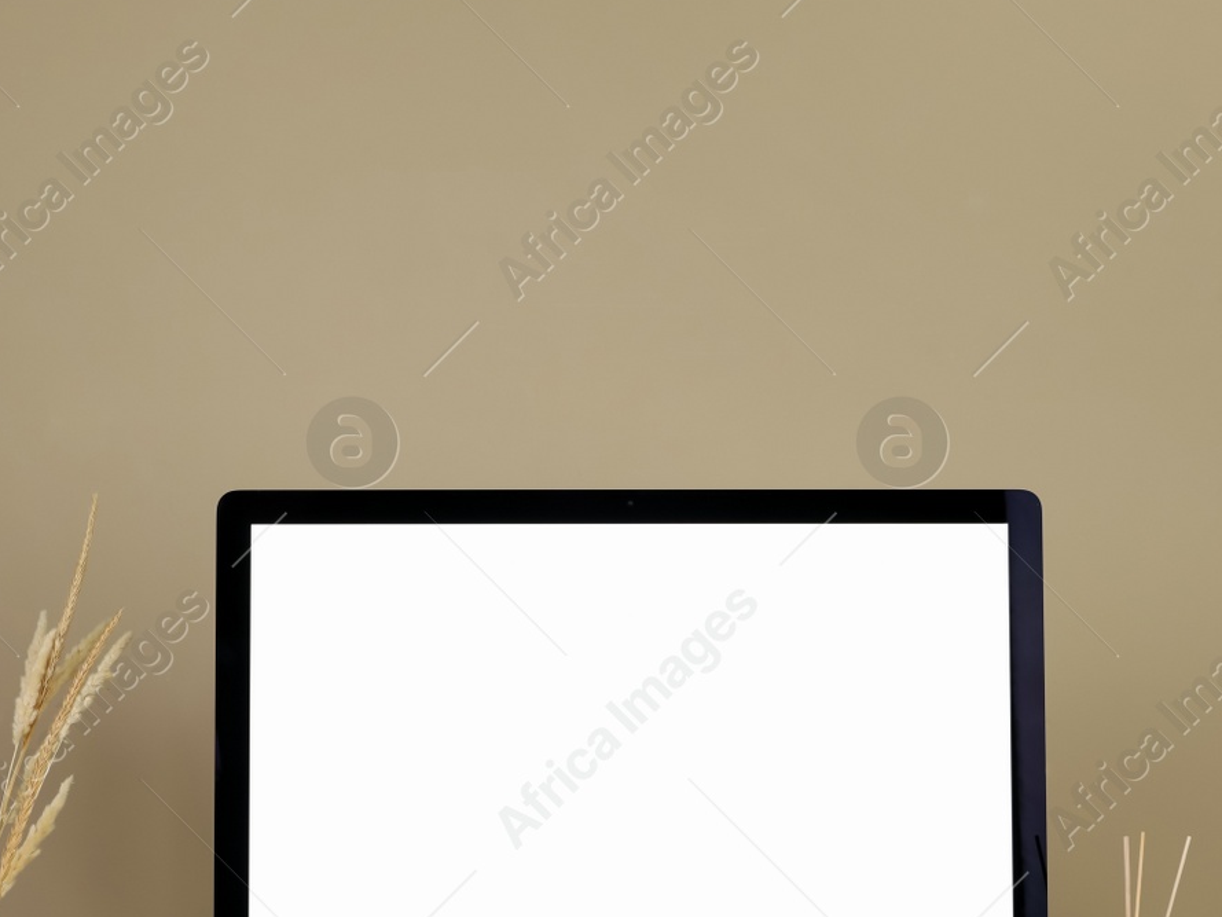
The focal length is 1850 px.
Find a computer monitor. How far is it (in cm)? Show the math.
Pixel: (631, 795)
Opposite edges: (216, 800), (1041, 788)
Size in the image = sqrt((1041 - 216)^2 + (800 - 788)^2) = 825 px
Real size ≈ 64.8 cm
Distance from the camera = focal length * real size / size in the image = 1850 * 64.8 / 825 = 145.3 cm
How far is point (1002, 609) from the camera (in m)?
1.47
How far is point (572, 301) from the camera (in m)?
1.91
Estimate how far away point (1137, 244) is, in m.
1.93
